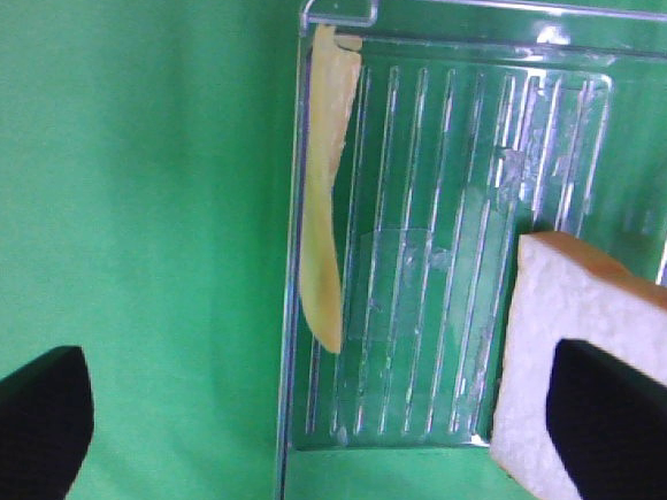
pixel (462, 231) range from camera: 237mm
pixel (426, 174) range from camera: 227mm
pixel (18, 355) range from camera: 229mm
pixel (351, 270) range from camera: 236mm
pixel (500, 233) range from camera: 240mm
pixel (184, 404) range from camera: 247mm
